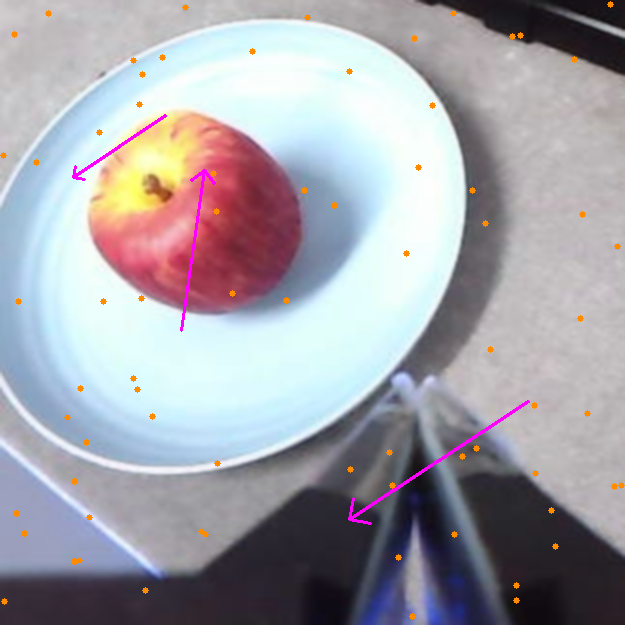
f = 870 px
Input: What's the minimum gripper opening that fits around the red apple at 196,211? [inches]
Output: Approximately 3.0 in.
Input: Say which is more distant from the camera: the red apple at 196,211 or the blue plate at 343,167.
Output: The blue plate.
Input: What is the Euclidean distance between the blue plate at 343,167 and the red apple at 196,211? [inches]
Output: Approximately 3.7 in.
